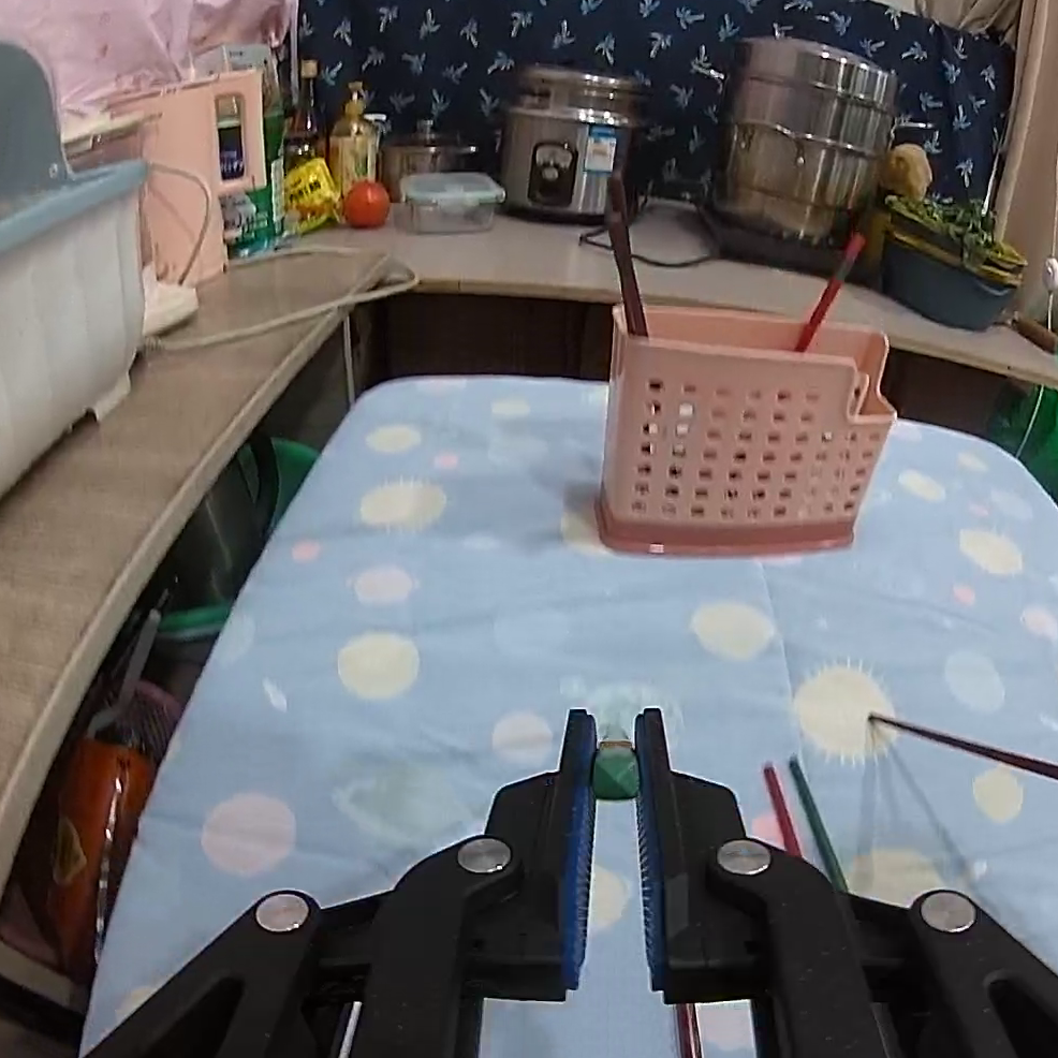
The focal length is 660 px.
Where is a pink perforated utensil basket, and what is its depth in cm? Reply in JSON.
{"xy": [736, 435], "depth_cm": 38.5}
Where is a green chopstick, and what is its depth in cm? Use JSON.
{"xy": [615, 775], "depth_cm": 12.1}
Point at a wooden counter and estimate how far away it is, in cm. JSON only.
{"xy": [76, 526], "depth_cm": 29.4}
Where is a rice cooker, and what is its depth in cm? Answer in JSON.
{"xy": [570, 156], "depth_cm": 87.9}
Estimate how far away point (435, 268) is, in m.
0.752
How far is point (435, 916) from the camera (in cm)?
6.4
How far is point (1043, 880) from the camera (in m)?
0.265
